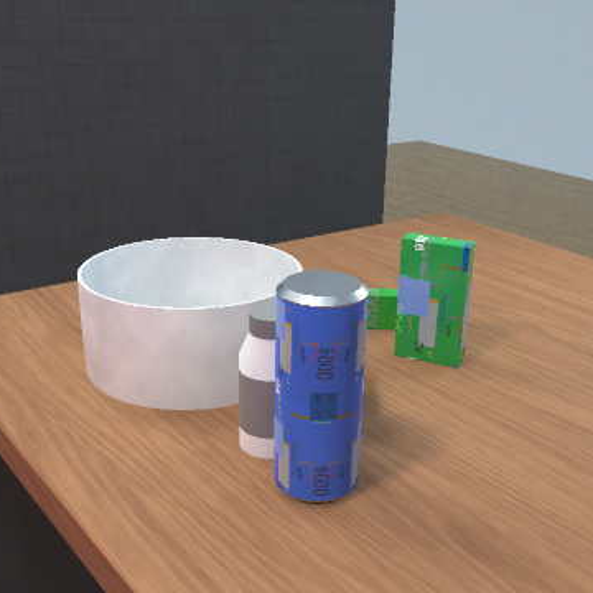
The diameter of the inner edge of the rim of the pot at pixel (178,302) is 16.9 centimetres.
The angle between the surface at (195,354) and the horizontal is 89°.
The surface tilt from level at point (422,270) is 90°.
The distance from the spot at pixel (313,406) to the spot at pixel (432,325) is 23.3 centimetres.
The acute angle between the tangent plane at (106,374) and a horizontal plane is 87°.
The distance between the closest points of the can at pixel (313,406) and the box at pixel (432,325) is 17.9 centimetres.
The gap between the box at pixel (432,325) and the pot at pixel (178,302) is 8.0 centimetres.
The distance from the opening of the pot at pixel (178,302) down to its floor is 7.7 centimetres.
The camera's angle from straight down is 69°.
